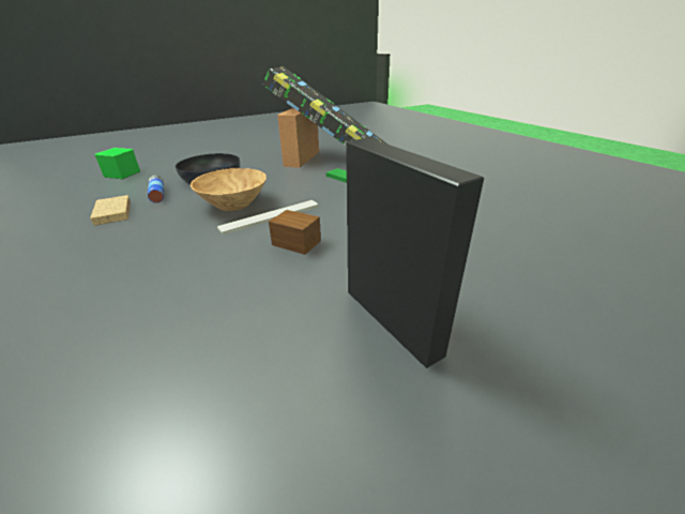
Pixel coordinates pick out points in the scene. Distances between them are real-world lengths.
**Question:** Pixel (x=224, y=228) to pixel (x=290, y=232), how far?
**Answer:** approx. 10.5 centimetres

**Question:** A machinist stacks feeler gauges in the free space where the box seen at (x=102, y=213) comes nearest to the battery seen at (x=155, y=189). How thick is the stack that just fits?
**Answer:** approx. 2.6 centimetres

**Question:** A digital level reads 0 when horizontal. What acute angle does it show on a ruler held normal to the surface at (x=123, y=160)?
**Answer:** approx. 1 degree

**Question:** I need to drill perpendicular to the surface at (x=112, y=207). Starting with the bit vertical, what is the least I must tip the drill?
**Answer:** approx. 0 degrees

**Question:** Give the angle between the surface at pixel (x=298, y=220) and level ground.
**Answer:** approx. 0 degrees

